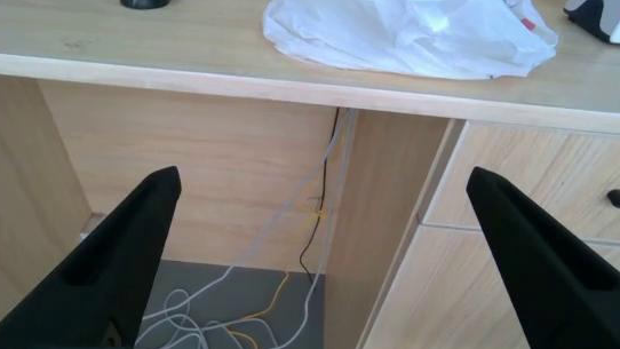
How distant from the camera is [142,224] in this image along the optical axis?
97 mm

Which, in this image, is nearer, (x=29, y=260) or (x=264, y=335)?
(x=29, y=260)

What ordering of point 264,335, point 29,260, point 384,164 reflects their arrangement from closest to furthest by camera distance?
point 384,164 < point 29,260 < point 264,335

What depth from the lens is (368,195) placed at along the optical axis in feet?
1.918

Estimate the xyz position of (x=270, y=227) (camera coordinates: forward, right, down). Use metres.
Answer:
(0.986, -0.105, 0.138)

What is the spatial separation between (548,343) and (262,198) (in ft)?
2.794

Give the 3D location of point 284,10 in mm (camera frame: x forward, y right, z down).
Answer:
(314, -21, -134)

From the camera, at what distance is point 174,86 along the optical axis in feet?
0.901

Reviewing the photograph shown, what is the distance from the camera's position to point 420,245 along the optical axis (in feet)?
1.252

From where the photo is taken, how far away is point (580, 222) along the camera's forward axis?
35.4 cm

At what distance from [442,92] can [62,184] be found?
87.0cm

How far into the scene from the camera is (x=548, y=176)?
0.321 metres

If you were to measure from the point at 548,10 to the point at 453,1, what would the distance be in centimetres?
32.2

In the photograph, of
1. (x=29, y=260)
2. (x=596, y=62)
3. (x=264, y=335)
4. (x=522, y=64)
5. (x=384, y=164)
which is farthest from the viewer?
(x=264, y=335)

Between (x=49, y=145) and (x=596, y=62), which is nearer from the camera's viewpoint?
(x=596, y=62)

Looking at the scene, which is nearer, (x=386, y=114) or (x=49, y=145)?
(x=386, y=114)

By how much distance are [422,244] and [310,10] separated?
9.50 inches

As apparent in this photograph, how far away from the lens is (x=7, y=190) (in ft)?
2.267

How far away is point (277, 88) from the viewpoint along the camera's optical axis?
274 mm

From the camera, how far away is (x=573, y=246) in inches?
3.71

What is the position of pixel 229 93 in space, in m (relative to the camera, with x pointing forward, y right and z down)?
(0.276, -0.059, -0.059)

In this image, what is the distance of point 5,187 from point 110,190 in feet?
0.826

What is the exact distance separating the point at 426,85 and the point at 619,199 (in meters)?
0.201
